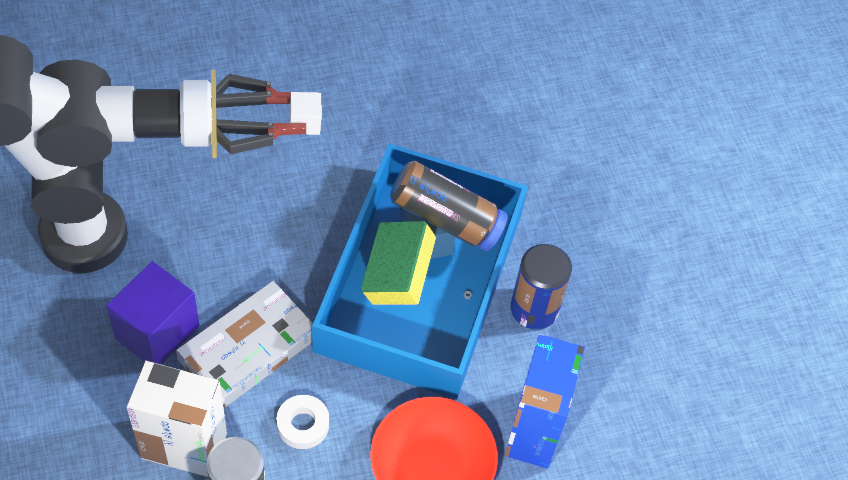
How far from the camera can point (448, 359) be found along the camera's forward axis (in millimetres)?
1875

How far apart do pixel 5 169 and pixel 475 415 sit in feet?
2.444

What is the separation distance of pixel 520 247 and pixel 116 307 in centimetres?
55.7

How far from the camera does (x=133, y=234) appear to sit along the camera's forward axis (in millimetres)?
1944

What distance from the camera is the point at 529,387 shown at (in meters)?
1.683

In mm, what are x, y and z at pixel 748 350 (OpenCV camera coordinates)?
(435, 148, 1914)

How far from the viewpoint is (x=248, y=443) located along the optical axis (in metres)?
1.671

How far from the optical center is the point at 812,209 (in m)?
2.036

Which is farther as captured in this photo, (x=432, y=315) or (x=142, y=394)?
(x=432, y=315)

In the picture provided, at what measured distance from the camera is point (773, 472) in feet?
5.991

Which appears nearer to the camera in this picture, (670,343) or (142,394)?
(142,394)

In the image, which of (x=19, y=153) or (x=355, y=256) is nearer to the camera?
(x=19, y=153)

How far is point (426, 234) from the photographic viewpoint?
72.87 inches

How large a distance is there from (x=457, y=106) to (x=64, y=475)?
766 mm

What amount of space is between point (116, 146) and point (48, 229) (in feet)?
0.583

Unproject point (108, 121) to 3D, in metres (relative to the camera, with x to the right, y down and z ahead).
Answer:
(-0.373, -0.140, 1.688)

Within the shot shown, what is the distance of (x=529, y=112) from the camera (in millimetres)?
2091
